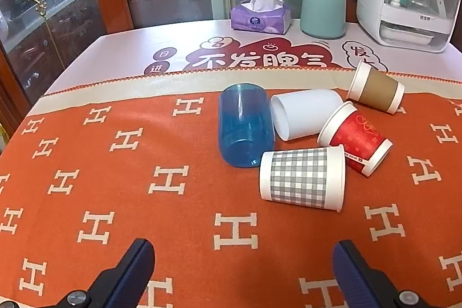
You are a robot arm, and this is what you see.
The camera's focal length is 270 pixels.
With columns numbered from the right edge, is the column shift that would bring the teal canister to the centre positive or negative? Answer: positive
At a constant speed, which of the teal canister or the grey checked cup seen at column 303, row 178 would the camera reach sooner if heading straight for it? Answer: the grey checked cup
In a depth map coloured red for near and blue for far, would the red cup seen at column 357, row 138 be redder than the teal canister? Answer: yes
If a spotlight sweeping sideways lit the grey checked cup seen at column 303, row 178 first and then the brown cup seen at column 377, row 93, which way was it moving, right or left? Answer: right
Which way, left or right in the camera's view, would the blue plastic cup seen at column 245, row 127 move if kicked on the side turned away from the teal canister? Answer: right
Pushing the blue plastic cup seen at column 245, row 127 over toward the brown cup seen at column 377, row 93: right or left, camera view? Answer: right
